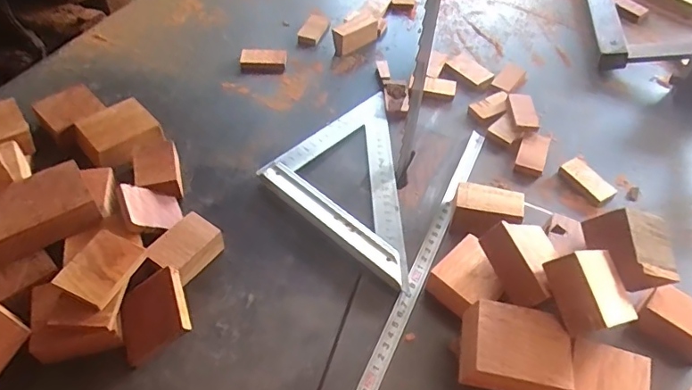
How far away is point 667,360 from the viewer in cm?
40.3

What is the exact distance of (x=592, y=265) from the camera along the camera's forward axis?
1.186 ft

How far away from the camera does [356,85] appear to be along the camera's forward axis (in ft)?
2.001

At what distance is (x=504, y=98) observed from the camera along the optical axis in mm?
587

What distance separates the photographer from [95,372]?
0.378 meters

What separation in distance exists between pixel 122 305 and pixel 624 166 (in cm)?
50.6

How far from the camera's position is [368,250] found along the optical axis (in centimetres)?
44.3

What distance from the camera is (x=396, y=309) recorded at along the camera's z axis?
0.420 m

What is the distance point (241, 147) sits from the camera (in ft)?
1.759

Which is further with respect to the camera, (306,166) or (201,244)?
(306,166)

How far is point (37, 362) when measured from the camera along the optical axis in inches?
14.72

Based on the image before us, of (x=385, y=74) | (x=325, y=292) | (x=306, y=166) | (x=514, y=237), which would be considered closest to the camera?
(x=514, y=237)

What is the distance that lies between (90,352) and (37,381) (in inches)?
1.54

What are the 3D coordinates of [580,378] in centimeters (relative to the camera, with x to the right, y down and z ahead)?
(16.8, 13.2, 36.4)

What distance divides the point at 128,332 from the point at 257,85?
0.326 m

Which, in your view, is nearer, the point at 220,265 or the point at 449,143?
the point at 220,265

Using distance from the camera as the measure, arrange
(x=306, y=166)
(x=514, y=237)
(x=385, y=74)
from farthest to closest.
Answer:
(x=385, y=74) → (x=306, y=166) → (x=514, y=237)

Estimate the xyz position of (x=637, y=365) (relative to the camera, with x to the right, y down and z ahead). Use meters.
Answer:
(0.213, 0.125, 0.370)

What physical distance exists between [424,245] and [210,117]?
0.906 feet

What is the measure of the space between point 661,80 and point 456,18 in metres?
0.275

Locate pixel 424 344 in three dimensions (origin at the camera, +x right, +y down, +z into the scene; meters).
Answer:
(0.064, 0.120, 0.410)

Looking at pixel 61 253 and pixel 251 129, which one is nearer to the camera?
pixel 61 253

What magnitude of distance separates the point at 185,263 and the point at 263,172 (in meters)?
0.124
